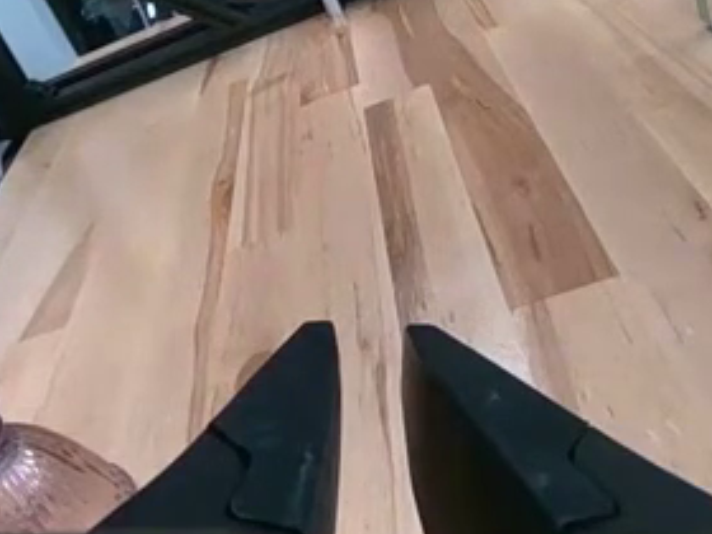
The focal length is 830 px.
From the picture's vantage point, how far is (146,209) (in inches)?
20.82

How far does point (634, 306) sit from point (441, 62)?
27.7cm

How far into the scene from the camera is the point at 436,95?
502 millimetres

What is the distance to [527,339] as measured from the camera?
0.316 m

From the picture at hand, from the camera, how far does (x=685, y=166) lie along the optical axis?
36.3 cm

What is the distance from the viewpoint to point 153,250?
0.480 meters

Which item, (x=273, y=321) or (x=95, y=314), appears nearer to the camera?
(x=273, y=321)

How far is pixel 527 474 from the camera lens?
0.067 metres

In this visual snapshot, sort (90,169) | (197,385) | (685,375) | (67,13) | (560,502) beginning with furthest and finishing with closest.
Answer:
1. (67,13)
2. (90,169)
3. (197,385)
4. (685,375)
5. (560,502)

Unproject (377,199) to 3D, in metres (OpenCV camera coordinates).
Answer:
(0.011, -0.036, 0.433)

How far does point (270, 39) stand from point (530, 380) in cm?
48.2

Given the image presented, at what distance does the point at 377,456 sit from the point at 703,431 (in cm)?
10.6

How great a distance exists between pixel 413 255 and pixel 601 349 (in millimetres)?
108

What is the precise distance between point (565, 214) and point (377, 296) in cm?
9.0

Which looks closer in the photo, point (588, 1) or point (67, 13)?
point (588, 1)

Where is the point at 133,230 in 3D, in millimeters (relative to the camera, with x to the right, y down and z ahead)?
(-140, -23, 511)

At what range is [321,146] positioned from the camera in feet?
1.660

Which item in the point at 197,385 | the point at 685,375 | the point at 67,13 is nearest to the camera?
the point at 685,375

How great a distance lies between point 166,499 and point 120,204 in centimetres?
50.8

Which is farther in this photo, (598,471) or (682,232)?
(682,232)

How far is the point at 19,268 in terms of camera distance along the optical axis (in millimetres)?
528

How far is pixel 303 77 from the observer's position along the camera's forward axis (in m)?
0.604

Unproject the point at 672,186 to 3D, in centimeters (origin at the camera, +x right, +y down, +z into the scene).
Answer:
(13.3, -3.4, 35.5)
